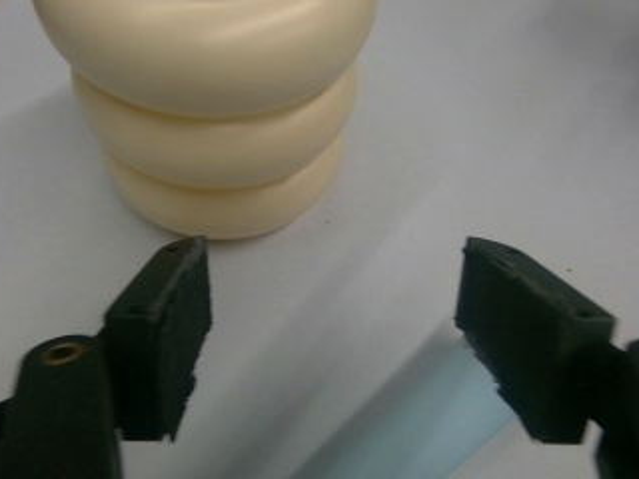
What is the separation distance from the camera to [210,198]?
0.155 meters

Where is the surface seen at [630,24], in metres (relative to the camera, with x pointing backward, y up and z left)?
(-0.312, 0.150, -0.216)

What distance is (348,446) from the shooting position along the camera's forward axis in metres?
0.148

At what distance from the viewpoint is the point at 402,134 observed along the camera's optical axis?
23.0 centimetres

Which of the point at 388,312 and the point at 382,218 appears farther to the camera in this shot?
the point at 382,218

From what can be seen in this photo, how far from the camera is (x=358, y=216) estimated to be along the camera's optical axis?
0.199 metres

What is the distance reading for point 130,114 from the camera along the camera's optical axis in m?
0.127

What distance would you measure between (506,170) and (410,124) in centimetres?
5.4

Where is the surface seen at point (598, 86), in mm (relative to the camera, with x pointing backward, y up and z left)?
(-272, 93, -170)

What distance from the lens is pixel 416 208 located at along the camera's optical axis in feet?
0.674

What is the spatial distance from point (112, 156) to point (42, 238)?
0.050m

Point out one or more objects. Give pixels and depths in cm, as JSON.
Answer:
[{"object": "blue handle", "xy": [414, 420], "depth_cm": 15.6}, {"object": "container", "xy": [214, 110], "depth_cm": 12.0}]

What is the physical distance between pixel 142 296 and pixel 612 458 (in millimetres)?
77

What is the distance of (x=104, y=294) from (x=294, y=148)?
0.305 feet

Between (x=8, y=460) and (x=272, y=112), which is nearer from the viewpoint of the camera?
(x=8, y=460)

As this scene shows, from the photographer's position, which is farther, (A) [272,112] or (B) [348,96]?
(B) [348,96]

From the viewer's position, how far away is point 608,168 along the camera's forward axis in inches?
9.29

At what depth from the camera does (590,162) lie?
23.7 cm
